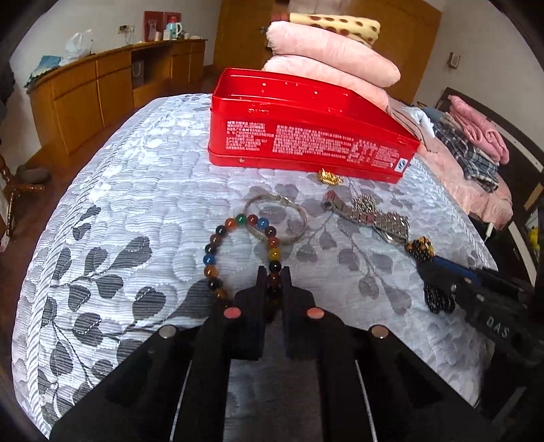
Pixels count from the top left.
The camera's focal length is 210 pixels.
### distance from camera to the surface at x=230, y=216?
15.2 centimetres.

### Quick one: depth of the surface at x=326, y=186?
20.2 centimetres.

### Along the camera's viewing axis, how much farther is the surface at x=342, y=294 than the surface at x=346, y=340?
6.6 centimetres.

